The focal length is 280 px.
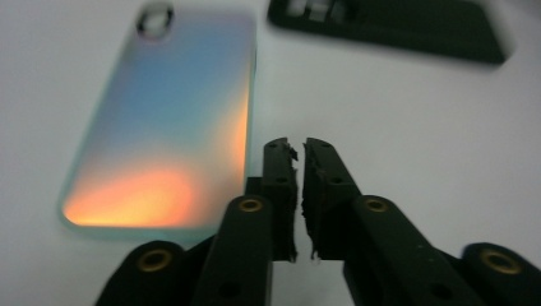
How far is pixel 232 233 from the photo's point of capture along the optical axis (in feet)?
0.20

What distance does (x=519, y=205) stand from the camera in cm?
13.5

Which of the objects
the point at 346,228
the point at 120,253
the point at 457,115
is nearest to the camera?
the point at 346,228

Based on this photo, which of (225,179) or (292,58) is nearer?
(225,179)

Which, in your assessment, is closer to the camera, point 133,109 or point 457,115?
point 133,109

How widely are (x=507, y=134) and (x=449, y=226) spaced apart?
7.6 centimetres

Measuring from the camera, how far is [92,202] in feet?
0.38

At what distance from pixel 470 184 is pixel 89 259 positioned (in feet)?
0.58

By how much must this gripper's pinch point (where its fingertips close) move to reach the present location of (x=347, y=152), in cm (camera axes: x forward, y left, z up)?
(2.8, -3.0, 0.8)

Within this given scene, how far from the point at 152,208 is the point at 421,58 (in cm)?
18.8

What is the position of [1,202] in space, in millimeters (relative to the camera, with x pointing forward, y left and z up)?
(115, 112, -20)

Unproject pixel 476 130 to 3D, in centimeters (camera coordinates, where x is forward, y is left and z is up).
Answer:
(15.7, -11.8, 1.3)

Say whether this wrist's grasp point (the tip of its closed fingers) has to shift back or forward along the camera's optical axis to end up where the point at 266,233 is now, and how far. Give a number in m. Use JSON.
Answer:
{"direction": "back", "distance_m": 0.053}

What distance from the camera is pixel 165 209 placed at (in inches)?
4.61

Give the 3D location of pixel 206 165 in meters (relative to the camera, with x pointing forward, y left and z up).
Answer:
(0.129, 0.030, -0.005)

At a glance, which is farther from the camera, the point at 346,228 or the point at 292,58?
the point at 292,58

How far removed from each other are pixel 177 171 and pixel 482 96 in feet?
0.61

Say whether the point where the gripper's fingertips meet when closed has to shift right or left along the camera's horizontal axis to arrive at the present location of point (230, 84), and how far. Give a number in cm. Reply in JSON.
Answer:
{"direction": "left", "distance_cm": 3.2}

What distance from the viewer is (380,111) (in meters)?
0.16

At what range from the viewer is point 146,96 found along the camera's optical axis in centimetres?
14.5

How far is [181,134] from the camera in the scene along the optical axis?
13.6 cm

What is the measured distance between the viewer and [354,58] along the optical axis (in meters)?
0.18

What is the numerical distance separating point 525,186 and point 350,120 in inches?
3.70

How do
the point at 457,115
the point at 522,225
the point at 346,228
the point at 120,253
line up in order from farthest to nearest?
the point at 457,115
the point at 522,225
the point at 120,253
the point at 346,228

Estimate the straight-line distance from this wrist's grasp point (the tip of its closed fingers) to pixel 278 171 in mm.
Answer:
30

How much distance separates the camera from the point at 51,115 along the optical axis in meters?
0.14

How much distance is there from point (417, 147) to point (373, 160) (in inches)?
1.10
